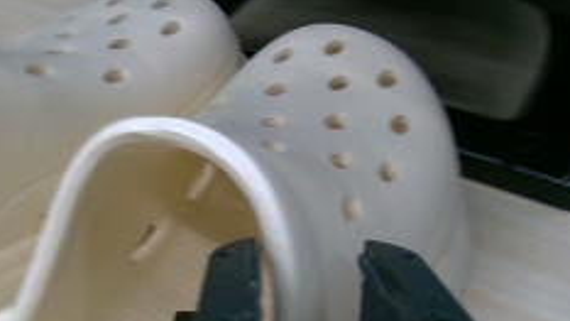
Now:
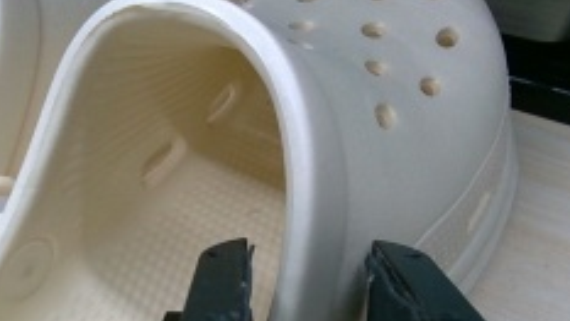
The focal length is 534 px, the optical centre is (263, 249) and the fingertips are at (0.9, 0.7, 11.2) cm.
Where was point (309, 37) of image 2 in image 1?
[280, 136]
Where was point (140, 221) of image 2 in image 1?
[133, 300]
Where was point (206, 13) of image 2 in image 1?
[192, 140]
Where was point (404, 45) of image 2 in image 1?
[363, 134]
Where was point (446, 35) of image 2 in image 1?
[399, 122]
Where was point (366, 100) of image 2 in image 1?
[334, 196]
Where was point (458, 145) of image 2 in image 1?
[413, 230]
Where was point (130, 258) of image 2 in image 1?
out of view
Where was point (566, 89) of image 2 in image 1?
[519, 166]
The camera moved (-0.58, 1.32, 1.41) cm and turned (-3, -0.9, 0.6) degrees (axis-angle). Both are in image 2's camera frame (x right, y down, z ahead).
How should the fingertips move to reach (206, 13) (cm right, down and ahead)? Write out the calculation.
Same point in image 1: (192, 140)
Lens distortion: small
Without the rotation = (192, 140) rotated by (3, 0.9, -0.6) degrees = (198, 111)
Shift in y = 111 - 13 = 98 px
Pixels from centre = 111 - 249 = -138 px
Depth = (focal length * move down - pixels from centre * move ahead) / shift = (534 * 1.32 - (-138) * 1.41) / 98 = (704.88 - (-194.58)) / 98 = 899.46 / 98 = 9.2 cm
Right of the camera = (x - centre x) * depth / focal length = (206 - 263) * 9.2 / 534 = -1.0 cm
Down from the camera = (y - centre y) * depth / focal length = (13 - 249) * 9.2 / 534 = -4.1 cm
Offset = (right, down, depth) - fingertips = (-1.0, -4.1, 9.2) - (0.9, 0.7, 11.2) = (-1.9, -4.8, -2.0) cm
Between the fingers? no
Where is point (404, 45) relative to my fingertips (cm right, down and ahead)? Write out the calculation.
Same point in image 1: (363, 134)
Lens distortion: small
Without the rotation = (363, 134) rotated by (3, 0.9, -0.6) degrees = (372, 103)
Shift in y = 103 - 45 = 58 px
Pixels from centre = 103 - 249 = -146 px
Depth = (focal length * move down - pixels from centre * move ahead) / shift = (534 * 1.32 - (-146) * 1.41) / 58 = (704.88 - (-205.86)) / 58 = 910.74 / 58 = 15.7 cm
Right of the camera = (x - centre x) * depth / focal length = (404 - 263) * 15.7 / 534 = 4.1 cm
Down from the camera = (y - centre y) * depth / focal length = (45 - 249) * 15.7 / 534 = -6.0 cm
Offset = (right, down, depth) - fingertips = (4.1, -6.0, 15.7) - (0.9, 0.7, 11.2) = (3.2, -6.7, 4.5) cm
Between the fingers? no
